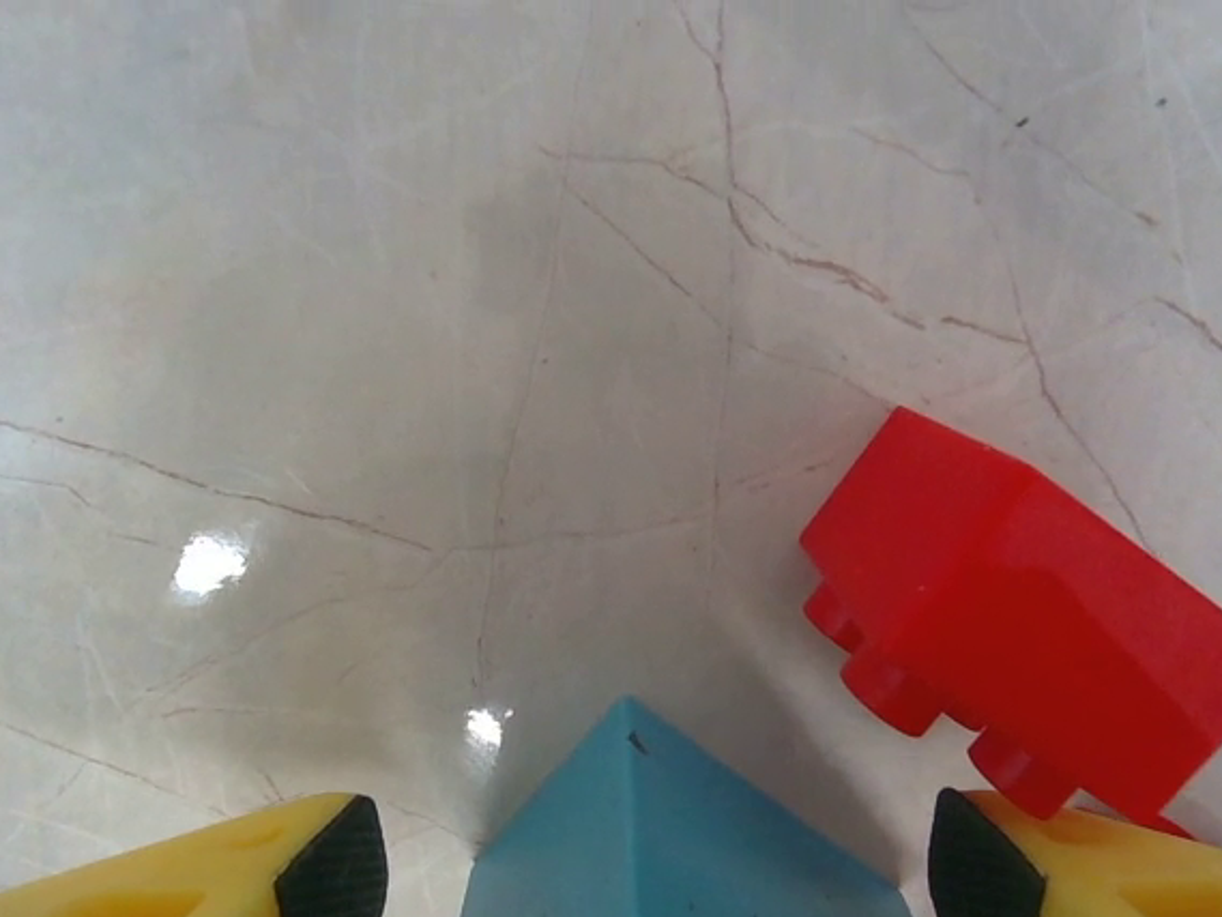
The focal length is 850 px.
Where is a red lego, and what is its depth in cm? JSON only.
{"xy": [984, 600], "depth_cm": 6.7}
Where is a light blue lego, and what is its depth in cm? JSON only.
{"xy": [649, 896], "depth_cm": 6.8}
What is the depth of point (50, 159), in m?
0.083
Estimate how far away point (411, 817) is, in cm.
10.5
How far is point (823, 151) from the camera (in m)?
0.086
